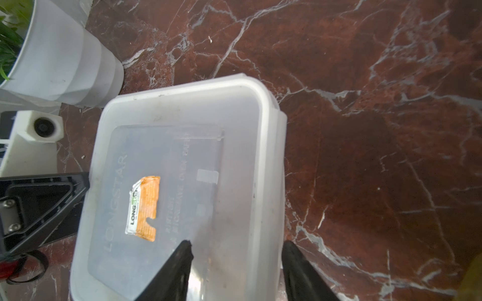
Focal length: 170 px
In this image, the flower pot located at (66,69) sits on the gripper's left.
Seen from the wrist camera, the orange sticker located at (144,191) is offset from the fingertips by 7 cm to the left.
The estimated depth of the flower pot located at (66,69) from the camera is 22 cm.
Viewed through the wrist-mounted camera, the flower pot located at (66,69) is displaced vertically from the gripper's boresight by 8 cm up.
The orange sticker located at (144,191) appears at a camera distance of 13 cm.
